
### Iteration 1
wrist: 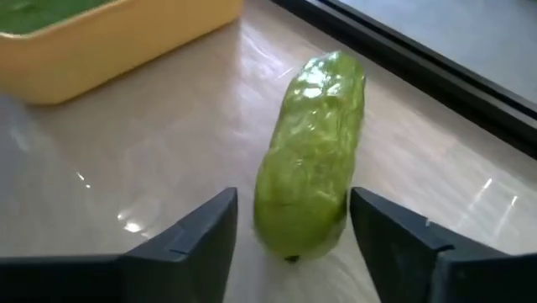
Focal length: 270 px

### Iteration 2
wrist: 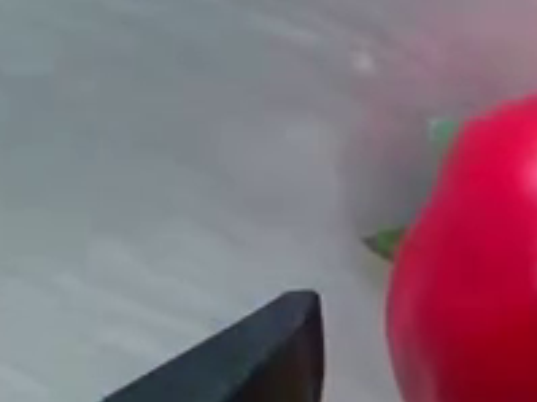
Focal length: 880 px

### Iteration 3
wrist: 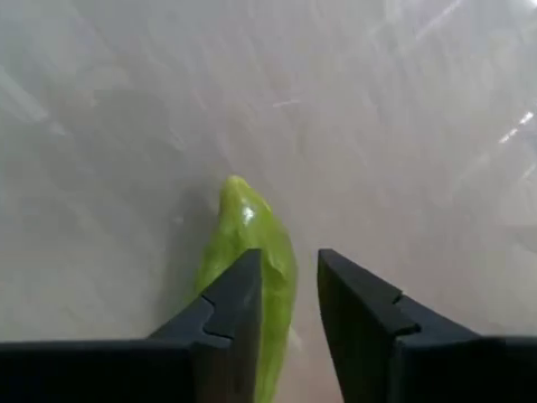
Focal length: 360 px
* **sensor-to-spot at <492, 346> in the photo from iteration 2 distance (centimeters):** 11
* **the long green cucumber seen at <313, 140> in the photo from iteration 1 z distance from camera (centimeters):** 11
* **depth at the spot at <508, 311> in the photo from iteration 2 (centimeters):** 11
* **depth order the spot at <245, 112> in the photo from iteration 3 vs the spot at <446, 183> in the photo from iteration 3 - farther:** spot at <446, 183> in the photo from iteration 3
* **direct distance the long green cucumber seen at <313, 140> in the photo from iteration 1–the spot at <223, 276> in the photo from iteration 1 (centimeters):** 6
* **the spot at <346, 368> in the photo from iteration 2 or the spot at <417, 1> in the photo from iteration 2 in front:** spot at <417, 1> in the photo from iteration 2
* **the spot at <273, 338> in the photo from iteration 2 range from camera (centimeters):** 9
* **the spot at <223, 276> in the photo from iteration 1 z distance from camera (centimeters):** 9
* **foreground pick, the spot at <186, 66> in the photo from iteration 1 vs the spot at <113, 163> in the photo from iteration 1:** spot at <113, 163> in the photo from iteration 1
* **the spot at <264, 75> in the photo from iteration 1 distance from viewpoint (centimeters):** 20
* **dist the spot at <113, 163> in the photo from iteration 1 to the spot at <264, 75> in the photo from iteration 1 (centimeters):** 12
